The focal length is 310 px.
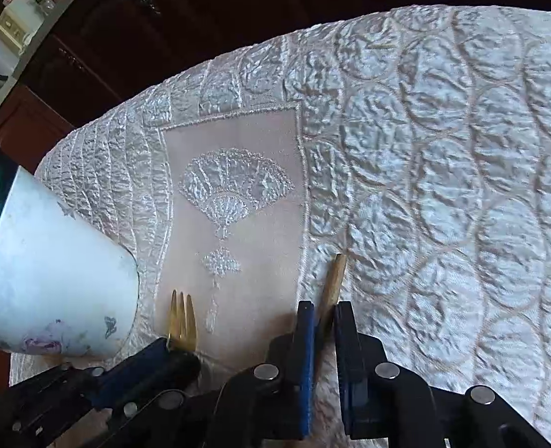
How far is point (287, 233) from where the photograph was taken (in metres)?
0.146

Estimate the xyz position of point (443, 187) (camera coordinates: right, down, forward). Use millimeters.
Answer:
(66, -15, 109)

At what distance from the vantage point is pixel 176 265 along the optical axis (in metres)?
0.180

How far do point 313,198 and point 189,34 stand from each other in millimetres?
797

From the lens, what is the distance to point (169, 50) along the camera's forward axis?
0.754 m

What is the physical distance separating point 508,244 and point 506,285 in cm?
1.6

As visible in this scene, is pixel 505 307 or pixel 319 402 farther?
pixel 319 402

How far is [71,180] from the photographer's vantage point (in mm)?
265

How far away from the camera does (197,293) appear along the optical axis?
0.538 feet

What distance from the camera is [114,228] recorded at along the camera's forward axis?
0.229m

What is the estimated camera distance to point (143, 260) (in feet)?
0.660

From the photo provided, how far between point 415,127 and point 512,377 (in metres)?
0.108

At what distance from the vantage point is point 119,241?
0.224 metres

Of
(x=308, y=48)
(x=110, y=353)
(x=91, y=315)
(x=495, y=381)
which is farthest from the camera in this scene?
(x=110, y=353)

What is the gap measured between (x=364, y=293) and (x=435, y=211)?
4.5cm

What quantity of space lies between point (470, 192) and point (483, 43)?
6.7 cm

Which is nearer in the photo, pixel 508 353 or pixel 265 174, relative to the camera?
pixel 508 353

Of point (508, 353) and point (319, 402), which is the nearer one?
point (508, 353)

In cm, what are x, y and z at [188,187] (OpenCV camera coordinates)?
(-5.4, -2.3, 18.5)

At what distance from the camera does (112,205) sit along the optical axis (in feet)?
0.758

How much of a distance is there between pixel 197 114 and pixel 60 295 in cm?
13.1

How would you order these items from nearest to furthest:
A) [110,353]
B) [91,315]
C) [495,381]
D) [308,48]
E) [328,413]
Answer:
[495,381] < [328,413] < [308,48] < [91,315] < [110,353]

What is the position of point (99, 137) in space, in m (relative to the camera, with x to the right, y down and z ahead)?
(-0.157, -0.076, 0.232)
